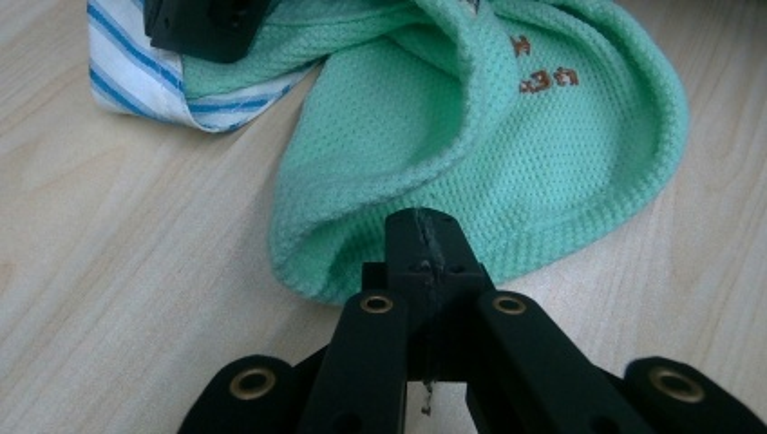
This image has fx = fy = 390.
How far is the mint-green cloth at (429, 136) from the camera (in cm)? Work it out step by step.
Actual size ≈ 12.7 cm
Edge pixels: (285, 155), (683, 103)
Apparent size = √((683 - 285)² + (155 - 103)²) = 401 px
Depth = focal length · actual size / apparent size = 390 · 12.7 / 401 = 12.4 cm
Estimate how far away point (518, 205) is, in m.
0.12
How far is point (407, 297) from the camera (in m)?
0.07
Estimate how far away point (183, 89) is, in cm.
11.4
